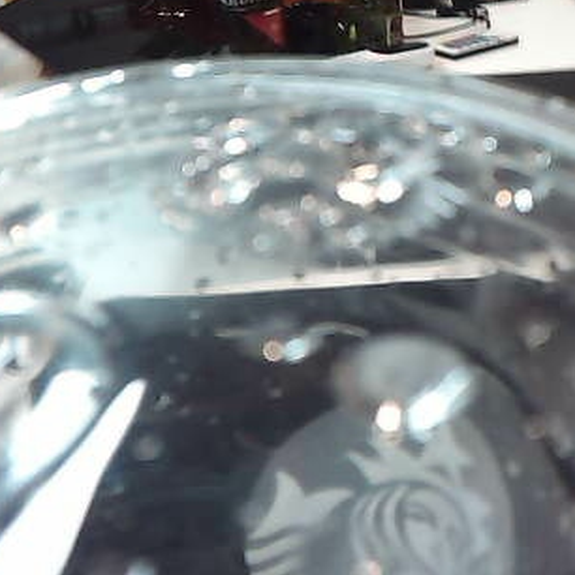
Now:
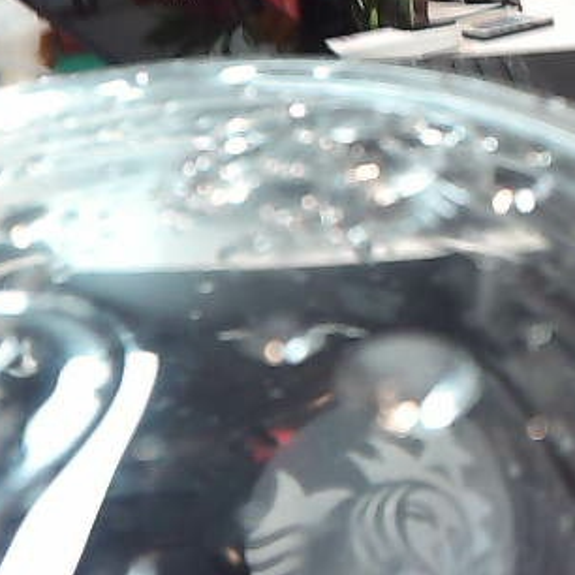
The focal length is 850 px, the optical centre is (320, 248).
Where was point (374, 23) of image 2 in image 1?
[354, 44]
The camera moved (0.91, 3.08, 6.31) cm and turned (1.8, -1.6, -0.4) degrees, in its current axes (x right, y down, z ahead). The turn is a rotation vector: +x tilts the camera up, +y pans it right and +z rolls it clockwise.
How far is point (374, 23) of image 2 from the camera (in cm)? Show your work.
Same point in image 1: (354, 44)
Lens distortion: small
Without the rotation = (354, 44) rotated by (-1.8, 1.6, 0.4) degrees = (379, 72)
Shift in y = 72 - 23 = 49 px
Pixels from centre = 72 - 248 = -176 px
Depth = (focal length * move down - pixels from centre * move ahead) / shift = (850 * 3.08 - (-176) * 6.31) / 49 = (2618 - (-1110.56)) / 49 = 3728.56 / 49 = 76.1 cm
